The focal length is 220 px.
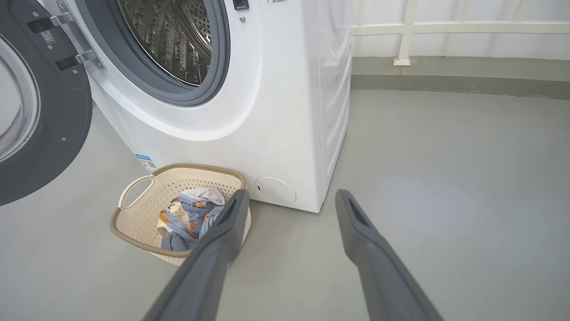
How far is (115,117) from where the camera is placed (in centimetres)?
55.8

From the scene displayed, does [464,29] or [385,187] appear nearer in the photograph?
[385,187]

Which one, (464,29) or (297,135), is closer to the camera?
(297,135)

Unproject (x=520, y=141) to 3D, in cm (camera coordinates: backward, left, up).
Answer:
(-63.0, -69.6, 5.3)

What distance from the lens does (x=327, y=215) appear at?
21.25 inches

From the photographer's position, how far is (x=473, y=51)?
0.99 meters

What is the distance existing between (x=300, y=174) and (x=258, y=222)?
0.19 m

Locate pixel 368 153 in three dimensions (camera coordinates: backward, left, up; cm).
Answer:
(-68.9, -25.8, 1.7)

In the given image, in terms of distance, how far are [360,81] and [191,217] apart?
896 millimetres

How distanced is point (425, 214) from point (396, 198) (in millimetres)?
69

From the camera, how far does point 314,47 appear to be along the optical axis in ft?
1.00

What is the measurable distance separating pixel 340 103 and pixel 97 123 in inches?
52.69

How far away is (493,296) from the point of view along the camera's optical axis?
36.1 cm

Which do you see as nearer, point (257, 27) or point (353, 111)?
point (257, 27)

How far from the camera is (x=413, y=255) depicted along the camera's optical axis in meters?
0.44

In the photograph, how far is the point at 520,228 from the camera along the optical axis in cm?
44.0

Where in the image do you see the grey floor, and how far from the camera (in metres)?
(445, 178), 0.572 metres

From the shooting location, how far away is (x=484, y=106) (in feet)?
2.61
